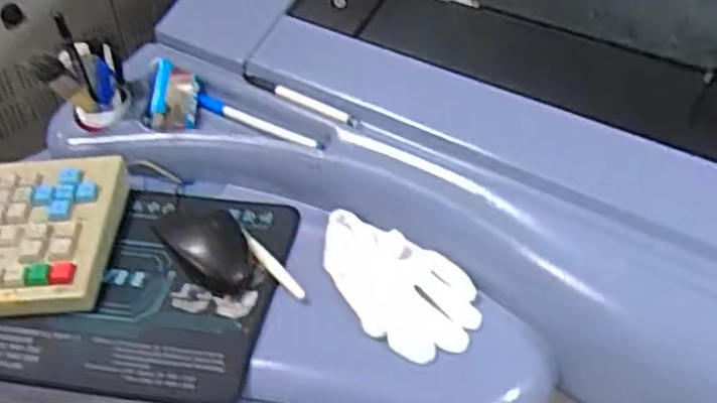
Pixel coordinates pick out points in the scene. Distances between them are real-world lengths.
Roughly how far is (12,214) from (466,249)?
38.2 centimetres

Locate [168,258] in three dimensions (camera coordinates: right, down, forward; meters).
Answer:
(-0.157, 0.047, 0.624)

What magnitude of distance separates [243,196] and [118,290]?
0.467ft

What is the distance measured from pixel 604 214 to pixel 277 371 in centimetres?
26.7

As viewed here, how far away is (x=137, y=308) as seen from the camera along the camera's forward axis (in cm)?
59.6

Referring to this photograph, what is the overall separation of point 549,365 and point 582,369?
25 millimetres

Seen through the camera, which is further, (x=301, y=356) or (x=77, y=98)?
(x=77, y=98)

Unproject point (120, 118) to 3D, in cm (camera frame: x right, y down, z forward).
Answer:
(-22.4, -7.8, 71.2)

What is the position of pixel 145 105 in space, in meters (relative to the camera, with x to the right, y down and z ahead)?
(-0.202, -0.091, 0.717)

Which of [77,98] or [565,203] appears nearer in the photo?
[565,203]

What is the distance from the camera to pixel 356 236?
2.084 feet

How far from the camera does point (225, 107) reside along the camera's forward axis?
707mm

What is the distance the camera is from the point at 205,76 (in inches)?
28.78

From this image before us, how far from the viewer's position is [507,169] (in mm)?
588

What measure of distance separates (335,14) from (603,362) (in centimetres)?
39.2

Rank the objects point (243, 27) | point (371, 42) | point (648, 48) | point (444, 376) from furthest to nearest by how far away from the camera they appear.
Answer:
point (243, 27)
point (371, 42)
point (648, 48)
point (444, 376)

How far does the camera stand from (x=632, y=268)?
1.793ft

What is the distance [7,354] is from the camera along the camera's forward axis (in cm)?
57.5

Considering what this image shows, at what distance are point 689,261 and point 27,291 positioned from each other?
1.614ft

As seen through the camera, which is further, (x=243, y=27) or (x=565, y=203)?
(x=243, y=27)

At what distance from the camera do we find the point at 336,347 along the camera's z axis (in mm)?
569

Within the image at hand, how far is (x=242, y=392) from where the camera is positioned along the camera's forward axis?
0.553 m

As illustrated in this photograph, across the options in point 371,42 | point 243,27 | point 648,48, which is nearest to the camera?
point 648,48
